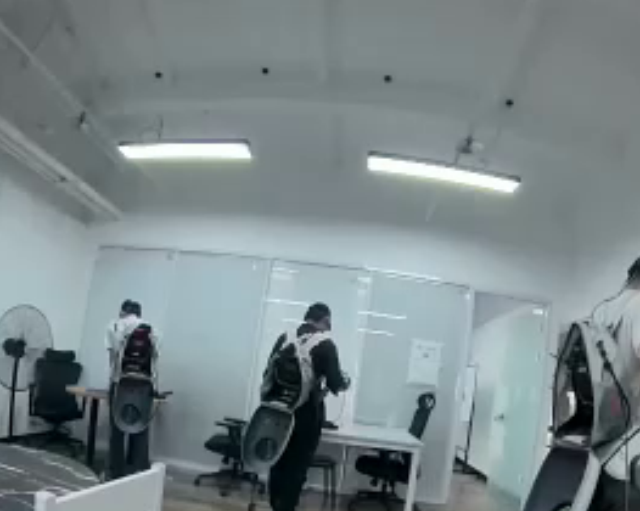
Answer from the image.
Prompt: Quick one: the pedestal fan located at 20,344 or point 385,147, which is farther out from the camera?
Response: Point 385,147.

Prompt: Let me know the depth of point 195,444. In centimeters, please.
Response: 337.1cm.

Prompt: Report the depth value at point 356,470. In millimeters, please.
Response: 3040mm.

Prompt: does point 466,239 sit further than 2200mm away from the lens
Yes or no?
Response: Yes.

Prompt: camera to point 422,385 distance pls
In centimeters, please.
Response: 340.7cm.

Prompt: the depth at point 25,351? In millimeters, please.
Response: 2921mm.

